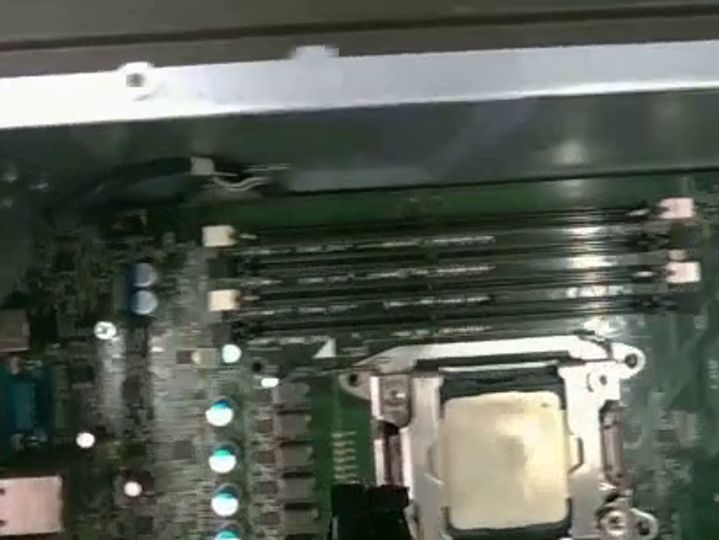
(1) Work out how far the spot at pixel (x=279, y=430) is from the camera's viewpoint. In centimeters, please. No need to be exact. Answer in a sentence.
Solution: The camera sees the spot at pixel (x=279, y=430) at a depth of 23 centimeters.
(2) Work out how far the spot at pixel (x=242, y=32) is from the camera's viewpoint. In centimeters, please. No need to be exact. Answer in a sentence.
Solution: The camera sees the spot at pixel (x=242, y=32) at a depth of 9 centimeters.
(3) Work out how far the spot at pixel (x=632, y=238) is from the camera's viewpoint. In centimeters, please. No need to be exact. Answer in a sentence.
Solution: The camera sees the spot at pixel (x=632, y=238) at a depth of 24 centimeters.
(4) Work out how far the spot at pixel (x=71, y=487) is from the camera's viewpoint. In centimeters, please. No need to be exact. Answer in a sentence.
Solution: The camera sees the spot at pixel (x=71, y=487) at a depth of 21 centimeters.
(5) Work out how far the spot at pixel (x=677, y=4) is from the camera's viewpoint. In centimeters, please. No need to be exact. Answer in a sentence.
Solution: The camera sees the spot at pixel (x=677, y=4) at a depth of 9 centimeters.
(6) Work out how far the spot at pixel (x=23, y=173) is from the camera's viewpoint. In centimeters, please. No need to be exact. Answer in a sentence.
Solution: The camera sees the spot at pixel (x=23, y=173) at a depth of 17 centimeters.
